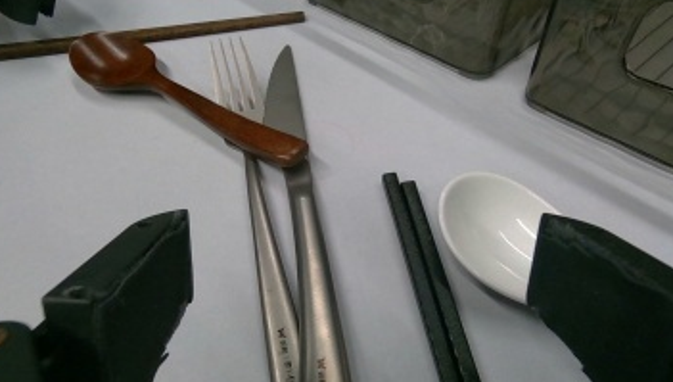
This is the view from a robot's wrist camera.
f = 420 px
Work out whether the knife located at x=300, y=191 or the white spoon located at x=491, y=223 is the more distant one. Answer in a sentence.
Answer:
Comparing how far the knife located at x=300, y=191 and the white spoon located at x=491, y=223 are from the camera, the farther is the knife.
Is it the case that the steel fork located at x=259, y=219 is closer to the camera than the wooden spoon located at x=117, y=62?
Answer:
Yep
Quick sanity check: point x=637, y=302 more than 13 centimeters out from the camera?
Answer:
Nope
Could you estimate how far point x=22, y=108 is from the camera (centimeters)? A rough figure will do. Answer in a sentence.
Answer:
Relative to the camera, point x=22, y=108 sits at a depth of 24 centimeters.
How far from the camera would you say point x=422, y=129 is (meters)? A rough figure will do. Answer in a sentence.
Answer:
Point x=422, y=129 is at a depth of 0.20 meters.
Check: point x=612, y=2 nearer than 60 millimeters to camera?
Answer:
Nope
